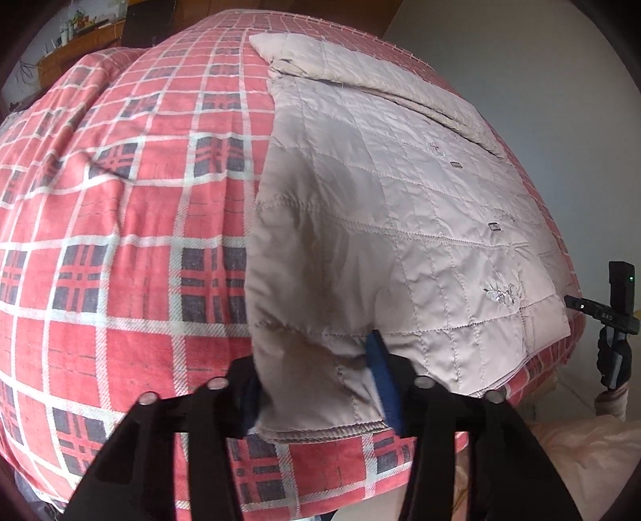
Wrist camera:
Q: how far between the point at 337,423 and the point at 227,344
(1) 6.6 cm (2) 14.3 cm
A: (1)
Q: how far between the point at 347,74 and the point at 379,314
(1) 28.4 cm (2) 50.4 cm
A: (1)
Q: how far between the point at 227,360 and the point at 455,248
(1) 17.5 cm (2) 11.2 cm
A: (1)
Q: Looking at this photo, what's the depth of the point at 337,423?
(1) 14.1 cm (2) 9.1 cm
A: (2)
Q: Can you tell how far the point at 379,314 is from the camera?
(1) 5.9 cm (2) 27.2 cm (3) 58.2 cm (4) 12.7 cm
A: (4)
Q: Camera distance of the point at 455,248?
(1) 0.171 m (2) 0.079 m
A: (1)
